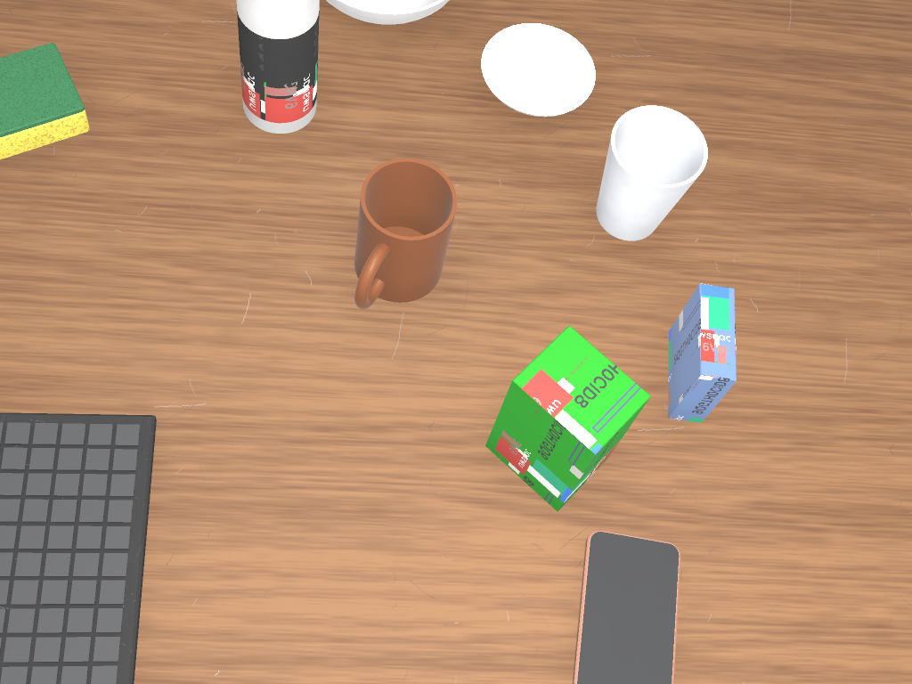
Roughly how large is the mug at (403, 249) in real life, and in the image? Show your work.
Actual size ≈ 11.7 cm
Endpoints: (399, 302), (412, 158)
Size in the image = √((412 − 399)² + (302 − 158)²) = 145 px
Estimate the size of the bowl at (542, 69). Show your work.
Actual size ≈ 10.1 cm
Endpoints: (482, 69), (594, 69)
Size in the image = 594 − 482 = 112 px
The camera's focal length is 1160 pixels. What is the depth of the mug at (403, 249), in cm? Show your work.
Distance from the camera = focal length × actual size ÷ size in the image = 1160 × 11.7 ÷ 145 = 93.6 cm
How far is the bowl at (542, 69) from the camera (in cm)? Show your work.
Distance from the camera = focal length × actual size ÷ size in the image = 1160 × 10.1 ÷ 112 = 104.6 cm
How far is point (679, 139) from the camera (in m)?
0.94
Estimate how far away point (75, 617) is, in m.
0.78
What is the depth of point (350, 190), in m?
0.97
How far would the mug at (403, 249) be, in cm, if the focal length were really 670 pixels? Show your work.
Distance from the camera = focal length × actual size ÷ size in the image = 670 × 11.7 ÷ 145 = 54.1 cm
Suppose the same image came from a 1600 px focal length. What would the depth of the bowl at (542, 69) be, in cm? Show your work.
Distance from the camera = focal length × actual size ÷ size in the image = 1600 × 10.1 ÷ 112 = 144.3 cm
